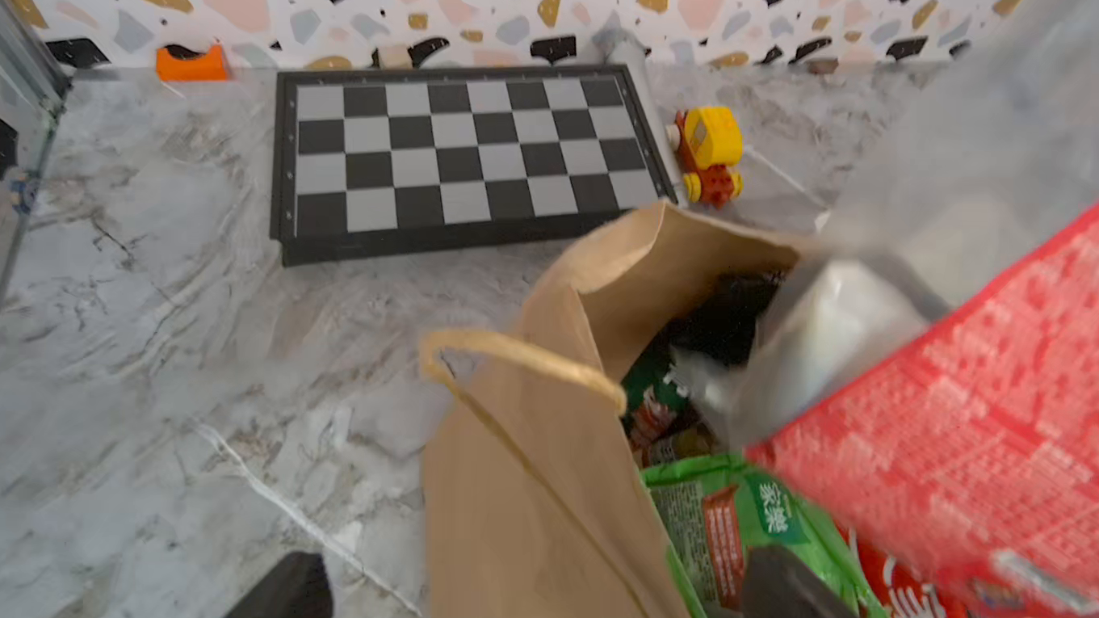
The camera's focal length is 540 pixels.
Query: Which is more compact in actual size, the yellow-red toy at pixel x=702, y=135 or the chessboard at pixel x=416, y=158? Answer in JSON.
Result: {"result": "yellow-red toy"}
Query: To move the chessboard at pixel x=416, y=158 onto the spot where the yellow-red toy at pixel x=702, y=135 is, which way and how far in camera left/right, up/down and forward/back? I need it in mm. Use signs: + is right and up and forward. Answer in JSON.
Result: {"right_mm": 271, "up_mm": 31, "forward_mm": 52}
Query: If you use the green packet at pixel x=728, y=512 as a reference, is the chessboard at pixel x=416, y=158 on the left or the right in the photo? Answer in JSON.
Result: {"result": "left"}
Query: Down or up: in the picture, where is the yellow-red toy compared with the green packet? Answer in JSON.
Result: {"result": "up"}
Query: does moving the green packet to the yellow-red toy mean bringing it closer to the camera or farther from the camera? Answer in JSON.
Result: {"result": "farther"}
